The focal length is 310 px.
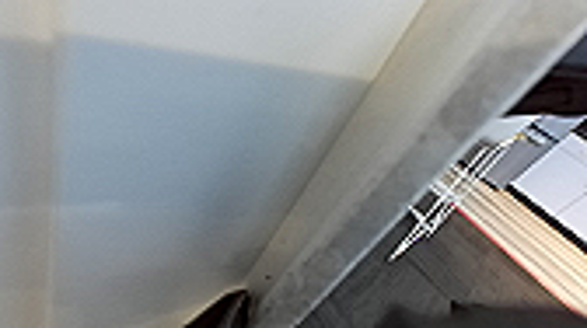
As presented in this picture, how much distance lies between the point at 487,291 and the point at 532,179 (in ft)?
6.467

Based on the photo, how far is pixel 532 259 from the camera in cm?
239.0

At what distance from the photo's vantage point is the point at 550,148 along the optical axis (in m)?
2.946

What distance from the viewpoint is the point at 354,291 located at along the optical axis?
1453mm

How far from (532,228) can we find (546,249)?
283mm

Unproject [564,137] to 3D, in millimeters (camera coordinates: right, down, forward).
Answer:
(2556, -327, 2898)

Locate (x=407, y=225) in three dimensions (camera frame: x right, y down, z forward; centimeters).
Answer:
(74.2, 32.9, 197.5)

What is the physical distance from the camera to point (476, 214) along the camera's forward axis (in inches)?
103.02

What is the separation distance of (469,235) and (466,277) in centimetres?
52.2

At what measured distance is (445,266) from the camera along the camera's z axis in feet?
6.177

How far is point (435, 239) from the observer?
6.789 feet

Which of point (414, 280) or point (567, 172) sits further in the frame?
point (567, 172)

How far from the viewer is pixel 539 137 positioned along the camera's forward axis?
2825 millimetres

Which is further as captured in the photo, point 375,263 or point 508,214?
point 508,214

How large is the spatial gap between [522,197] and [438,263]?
2.120 metres

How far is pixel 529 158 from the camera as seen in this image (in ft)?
9.854

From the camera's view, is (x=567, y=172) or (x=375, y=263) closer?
(x=375, y=263)

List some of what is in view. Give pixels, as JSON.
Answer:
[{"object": "white wire rack", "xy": [445, 204]}, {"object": "white door", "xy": [193, 176]}]
